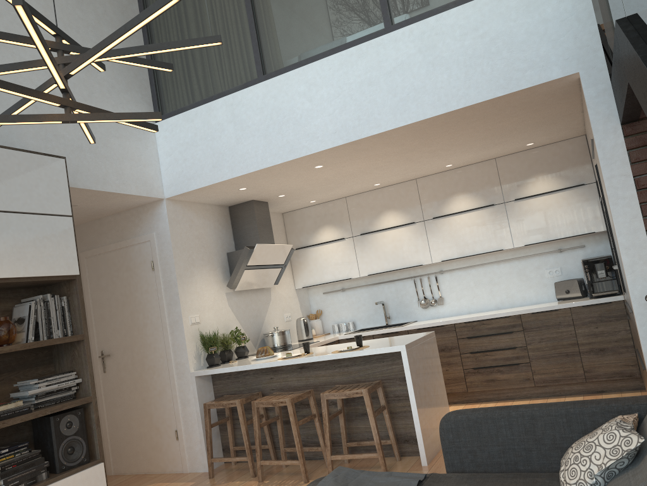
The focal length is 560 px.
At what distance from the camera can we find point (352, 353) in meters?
4.20

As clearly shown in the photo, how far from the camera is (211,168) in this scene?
4803 millimetres

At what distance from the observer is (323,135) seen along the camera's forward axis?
14.2 ft

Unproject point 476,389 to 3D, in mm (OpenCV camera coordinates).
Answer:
(1523, 1454, 5568)

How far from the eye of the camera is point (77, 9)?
179 inches

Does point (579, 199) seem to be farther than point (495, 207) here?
No

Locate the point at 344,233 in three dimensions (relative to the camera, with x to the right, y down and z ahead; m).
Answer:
(0.24, -0.11, 6.53)

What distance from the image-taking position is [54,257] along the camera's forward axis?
3.49 meters

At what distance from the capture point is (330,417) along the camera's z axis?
4128mm

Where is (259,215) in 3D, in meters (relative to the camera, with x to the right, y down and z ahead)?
(-0.66, -0.28, 5.80)

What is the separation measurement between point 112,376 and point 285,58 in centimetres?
330

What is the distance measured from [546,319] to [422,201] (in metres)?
1.76

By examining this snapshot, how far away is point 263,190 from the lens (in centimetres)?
539

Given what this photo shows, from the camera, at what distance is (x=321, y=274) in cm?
664

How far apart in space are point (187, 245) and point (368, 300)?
2451 mm

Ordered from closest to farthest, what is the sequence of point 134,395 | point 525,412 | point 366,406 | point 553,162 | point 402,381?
point 525,412
point 366,406
point 402,381
point 134,395
point 553,162

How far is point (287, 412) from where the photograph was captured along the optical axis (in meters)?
4.69

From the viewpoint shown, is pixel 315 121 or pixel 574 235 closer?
pixel 315 121

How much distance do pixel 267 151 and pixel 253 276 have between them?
5.29 feet

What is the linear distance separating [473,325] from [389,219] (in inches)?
58.8

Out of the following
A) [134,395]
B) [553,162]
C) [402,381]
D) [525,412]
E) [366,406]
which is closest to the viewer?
[525,412]

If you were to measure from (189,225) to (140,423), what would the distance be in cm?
186

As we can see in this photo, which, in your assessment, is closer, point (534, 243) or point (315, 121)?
point (315, 121)
